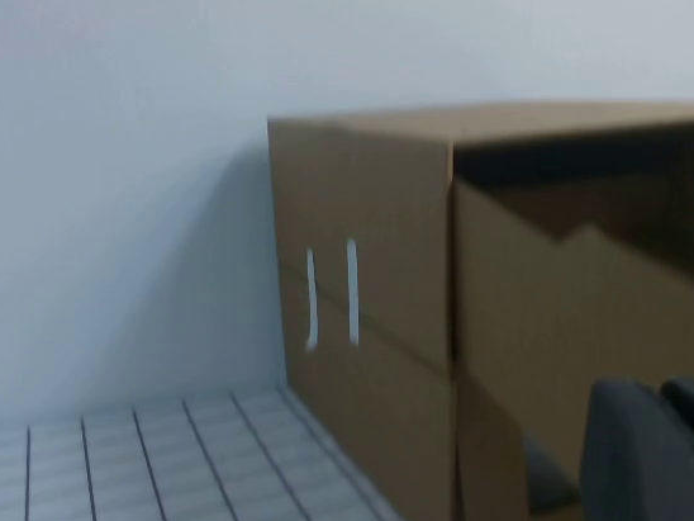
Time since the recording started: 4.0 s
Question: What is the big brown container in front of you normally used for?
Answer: Storing or shipping things

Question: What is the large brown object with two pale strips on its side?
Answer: A cardboard box

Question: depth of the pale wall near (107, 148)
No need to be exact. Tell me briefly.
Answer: Close to 24 in.

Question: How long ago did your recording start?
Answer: Your recording started 4.0 seconds ago.

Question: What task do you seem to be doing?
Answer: Unclear, perhaps reaching toward the open box

